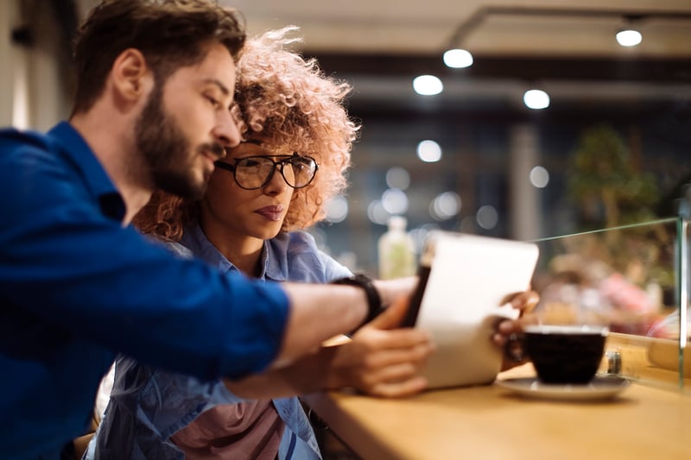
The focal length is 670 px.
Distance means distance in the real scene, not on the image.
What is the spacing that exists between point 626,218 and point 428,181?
11.8 meters

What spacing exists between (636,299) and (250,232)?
2.24 metres

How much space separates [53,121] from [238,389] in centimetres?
516

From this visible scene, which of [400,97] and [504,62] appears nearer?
[504,62]

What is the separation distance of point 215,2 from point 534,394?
88cm

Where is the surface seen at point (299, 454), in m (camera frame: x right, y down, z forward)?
(-0.11, 0.53, 1.57)

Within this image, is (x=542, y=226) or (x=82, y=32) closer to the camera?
(x=82, y=32)

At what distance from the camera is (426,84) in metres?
4.30

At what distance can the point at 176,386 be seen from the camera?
132 cm

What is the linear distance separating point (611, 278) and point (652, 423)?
2803mm

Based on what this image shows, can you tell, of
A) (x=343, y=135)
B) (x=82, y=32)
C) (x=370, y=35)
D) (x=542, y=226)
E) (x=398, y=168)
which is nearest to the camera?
(x=82, y=32)

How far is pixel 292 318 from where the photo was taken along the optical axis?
2.89 feet

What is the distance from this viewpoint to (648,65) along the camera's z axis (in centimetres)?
688

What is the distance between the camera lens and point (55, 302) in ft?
2.65

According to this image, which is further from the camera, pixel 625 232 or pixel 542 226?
pixel 542 226

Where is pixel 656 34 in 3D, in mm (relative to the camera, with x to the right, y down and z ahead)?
(3042, -1907, 6539)

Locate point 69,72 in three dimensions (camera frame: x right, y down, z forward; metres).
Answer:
(-2.70, -1.54, 6.54)

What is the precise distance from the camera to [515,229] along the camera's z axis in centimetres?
1108

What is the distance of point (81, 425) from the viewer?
1.04 metres

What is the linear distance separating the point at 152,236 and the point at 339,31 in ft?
17.2

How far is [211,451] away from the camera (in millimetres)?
1503

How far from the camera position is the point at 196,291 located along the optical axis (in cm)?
82

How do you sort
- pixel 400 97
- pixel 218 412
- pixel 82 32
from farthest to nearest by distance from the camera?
1. pixel 400 97
2. pixel 218 412
3. pixel 82 32
